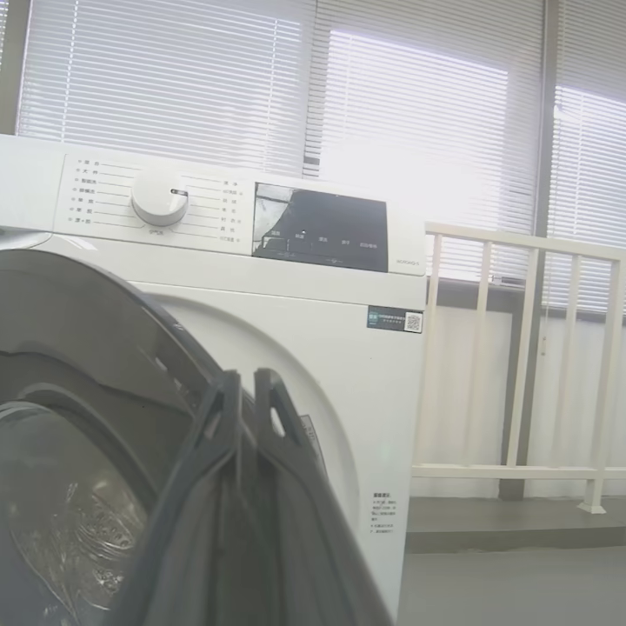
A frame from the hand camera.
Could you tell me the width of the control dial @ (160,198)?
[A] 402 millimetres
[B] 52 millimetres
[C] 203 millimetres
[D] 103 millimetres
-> B
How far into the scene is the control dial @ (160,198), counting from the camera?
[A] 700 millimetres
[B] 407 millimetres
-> B
